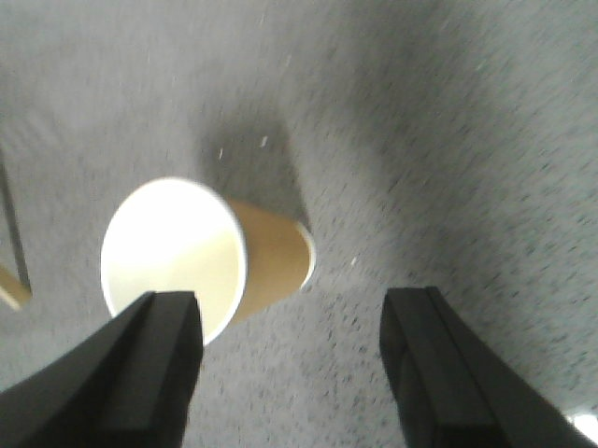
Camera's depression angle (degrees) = 66
